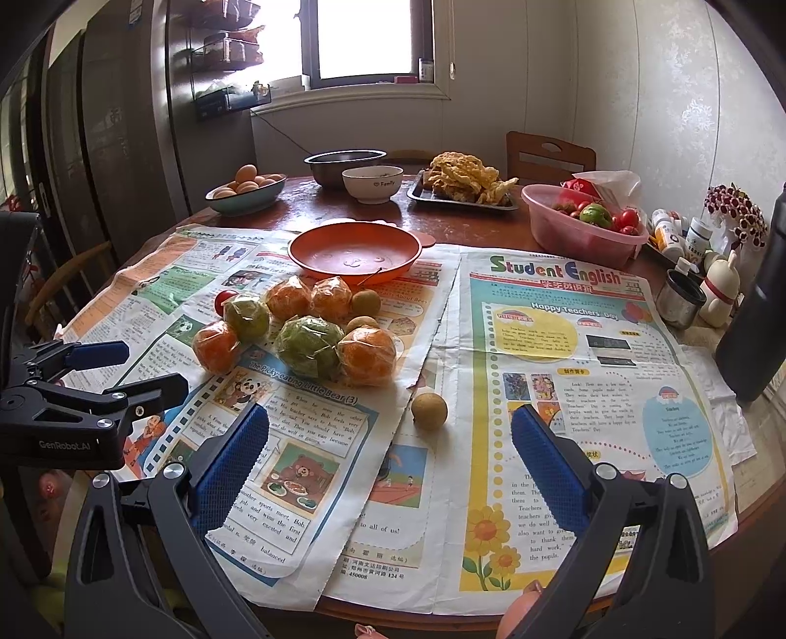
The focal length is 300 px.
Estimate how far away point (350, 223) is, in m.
0.385
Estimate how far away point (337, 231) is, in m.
0.382
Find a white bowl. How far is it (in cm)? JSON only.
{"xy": [372, 185], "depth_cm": 48.3}
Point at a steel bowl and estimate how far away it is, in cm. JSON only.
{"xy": [328, 167], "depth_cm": 56.5}
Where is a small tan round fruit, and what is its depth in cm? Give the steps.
Pixel: (430, 409)
Opposite edges: (424, 392), (434, 429)
Span in the image = sqrt((434 - 424)^2 + (429 - 392)^2) = 38 px
Actual span: about 2.4 cm
Depth = focal length * actual span / span in the image = 300 * 2.4 / 38 = 18.9 cm
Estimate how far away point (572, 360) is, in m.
0.224
